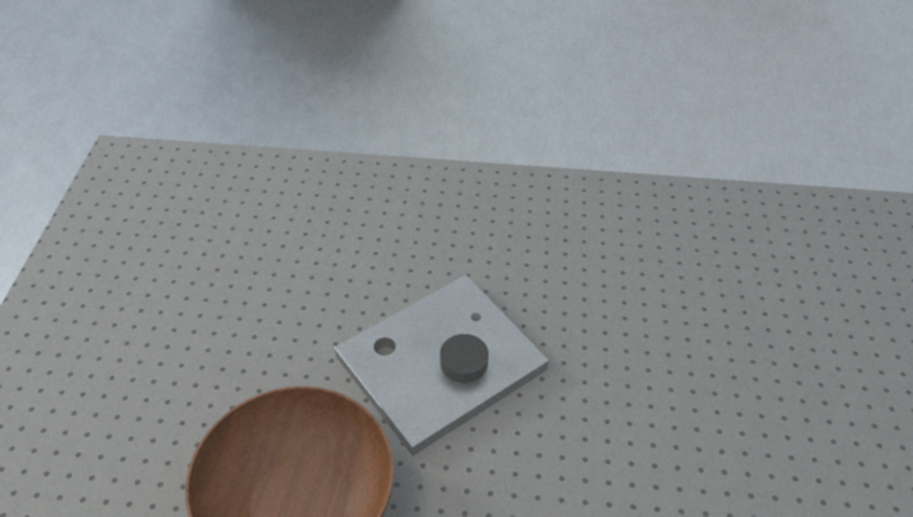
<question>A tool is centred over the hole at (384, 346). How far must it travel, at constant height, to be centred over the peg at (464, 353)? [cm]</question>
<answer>6.7 cm</answer>
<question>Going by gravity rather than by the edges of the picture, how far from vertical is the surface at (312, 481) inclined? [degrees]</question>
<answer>90°</answer>
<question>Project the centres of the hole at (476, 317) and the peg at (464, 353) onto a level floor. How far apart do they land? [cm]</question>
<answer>4.8 cm</answer>
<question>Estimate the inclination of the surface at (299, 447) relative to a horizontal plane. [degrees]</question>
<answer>32°</answer>
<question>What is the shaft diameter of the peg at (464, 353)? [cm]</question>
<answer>3.9 cm</answer>
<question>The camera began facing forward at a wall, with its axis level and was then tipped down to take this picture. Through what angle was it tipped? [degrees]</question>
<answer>48°</answer>
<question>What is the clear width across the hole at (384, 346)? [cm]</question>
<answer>1.8 cm</answer>
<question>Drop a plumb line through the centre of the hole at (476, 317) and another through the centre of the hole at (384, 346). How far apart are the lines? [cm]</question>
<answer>8.1 cm</answer>
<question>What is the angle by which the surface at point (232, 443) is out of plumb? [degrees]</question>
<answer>34°</answer>
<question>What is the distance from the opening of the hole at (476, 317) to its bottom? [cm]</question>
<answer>0.6 cm</answer>
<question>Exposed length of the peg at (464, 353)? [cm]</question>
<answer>1.3 cm</answer>
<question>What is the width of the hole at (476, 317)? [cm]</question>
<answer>0.9 cm</answer>
